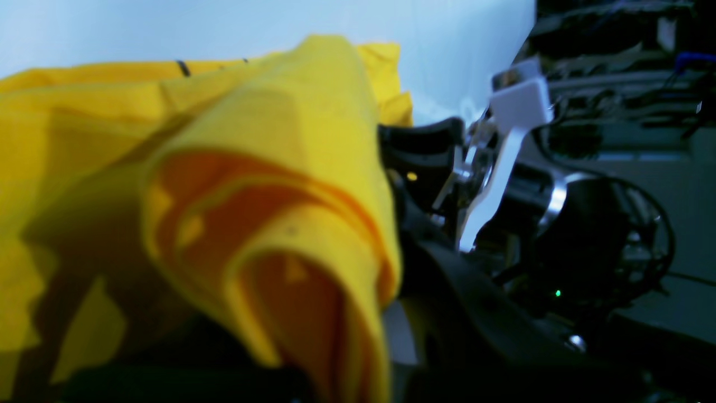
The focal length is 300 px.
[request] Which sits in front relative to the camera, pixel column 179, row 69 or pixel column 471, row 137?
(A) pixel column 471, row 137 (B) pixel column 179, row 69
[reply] (B)
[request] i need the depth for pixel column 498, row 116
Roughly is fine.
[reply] 7 inches
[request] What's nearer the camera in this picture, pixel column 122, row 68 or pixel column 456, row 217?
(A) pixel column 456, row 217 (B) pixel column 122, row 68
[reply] (B)
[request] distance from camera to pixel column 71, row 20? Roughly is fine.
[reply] 4 inches
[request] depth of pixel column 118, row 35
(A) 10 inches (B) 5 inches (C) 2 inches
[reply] (B)
